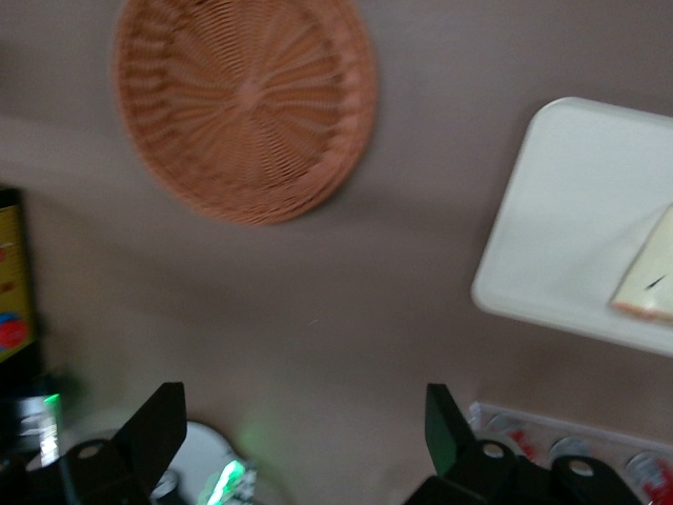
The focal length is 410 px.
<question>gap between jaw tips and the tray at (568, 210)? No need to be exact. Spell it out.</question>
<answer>Forty-four centimetres</answer>
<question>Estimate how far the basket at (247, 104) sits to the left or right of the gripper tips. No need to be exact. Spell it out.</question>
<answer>Left: ten centimetres</answer>
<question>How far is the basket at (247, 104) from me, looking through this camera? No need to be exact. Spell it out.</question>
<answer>Forty-eight centimetres</answer>
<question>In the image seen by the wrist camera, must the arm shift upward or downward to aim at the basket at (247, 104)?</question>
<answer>Up</answer>
